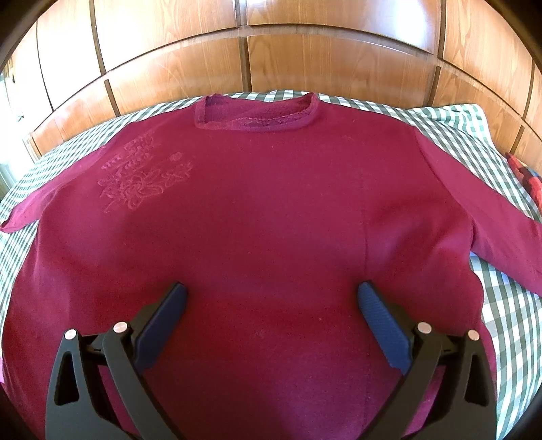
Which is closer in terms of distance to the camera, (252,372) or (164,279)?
(252,372)

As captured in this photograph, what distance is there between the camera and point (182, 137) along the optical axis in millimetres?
197

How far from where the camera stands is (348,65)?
293 millimetres

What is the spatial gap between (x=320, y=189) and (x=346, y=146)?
0.222 feet

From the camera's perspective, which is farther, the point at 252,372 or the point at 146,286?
the point at 146,286

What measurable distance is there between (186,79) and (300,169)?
0.397 meters

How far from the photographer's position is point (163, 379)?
0.078 metres

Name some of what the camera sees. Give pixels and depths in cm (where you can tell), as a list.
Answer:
- green-checked sheet (501, 304)
- embroidered flower (142, 182): 15.9 cm
- wooden panelled headboard (305, 61): 30.4 cm
- red plaid cloth (524, 176)
- dark red sweater (271, 220): 13.5 cm

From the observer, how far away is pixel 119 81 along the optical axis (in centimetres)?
32.9

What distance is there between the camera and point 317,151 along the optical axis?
17.5 cm

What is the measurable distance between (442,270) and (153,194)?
0.743 feet

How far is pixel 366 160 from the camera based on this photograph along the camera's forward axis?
0.555 feet

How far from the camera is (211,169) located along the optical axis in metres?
0.163

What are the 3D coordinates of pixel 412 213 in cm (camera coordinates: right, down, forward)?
(11.0, -1.0, 13.5)

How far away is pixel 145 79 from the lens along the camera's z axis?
0.339 meters

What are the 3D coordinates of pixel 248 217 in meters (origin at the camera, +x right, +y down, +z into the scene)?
(-0.014, -0.006, 0.136)

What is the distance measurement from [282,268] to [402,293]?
7.6 centimetres

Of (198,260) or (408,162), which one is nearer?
(198,260)
